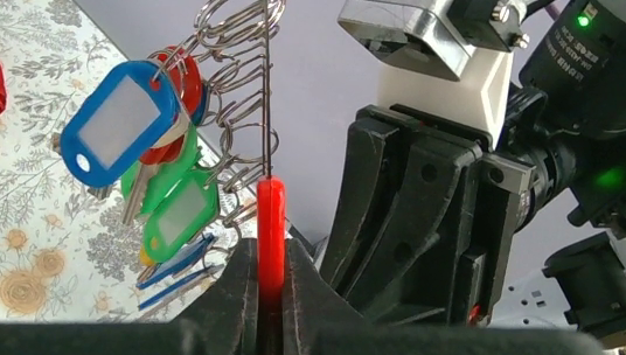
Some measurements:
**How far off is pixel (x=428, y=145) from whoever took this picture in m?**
Approx. 0.195 m

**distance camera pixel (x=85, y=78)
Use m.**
Approx. 0.665 m

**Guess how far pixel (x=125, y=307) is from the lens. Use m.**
Approx. 0.516 m

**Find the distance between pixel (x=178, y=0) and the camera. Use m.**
Approx. 0.770 m

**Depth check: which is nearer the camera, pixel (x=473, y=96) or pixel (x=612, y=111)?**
Pixel (x=473, y=96)

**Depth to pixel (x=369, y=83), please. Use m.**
Approx. 0.738 m

